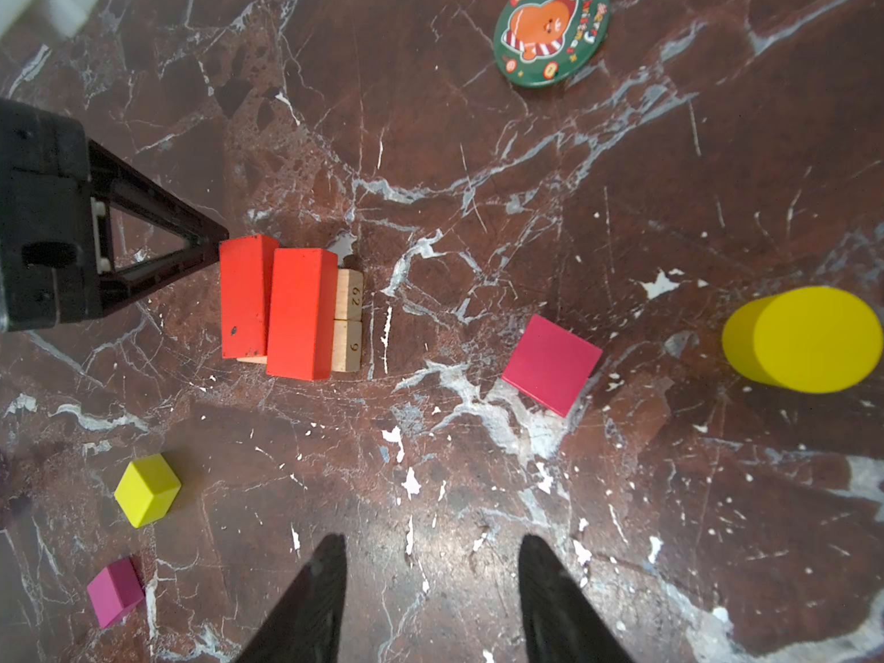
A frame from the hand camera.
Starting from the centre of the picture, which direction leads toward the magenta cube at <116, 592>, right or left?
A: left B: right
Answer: A
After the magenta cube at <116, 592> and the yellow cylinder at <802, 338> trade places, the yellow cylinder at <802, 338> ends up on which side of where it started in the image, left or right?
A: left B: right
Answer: A
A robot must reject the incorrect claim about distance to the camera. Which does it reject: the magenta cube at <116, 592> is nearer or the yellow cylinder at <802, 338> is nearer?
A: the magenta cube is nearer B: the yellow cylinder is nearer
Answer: A
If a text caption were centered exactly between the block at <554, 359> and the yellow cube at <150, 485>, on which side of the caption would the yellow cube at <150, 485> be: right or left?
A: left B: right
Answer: A
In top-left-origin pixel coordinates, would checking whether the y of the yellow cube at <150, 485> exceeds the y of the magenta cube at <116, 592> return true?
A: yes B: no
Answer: B
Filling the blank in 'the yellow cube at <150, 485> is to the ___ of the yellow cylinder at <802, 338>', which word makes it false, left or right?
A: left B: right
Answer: B
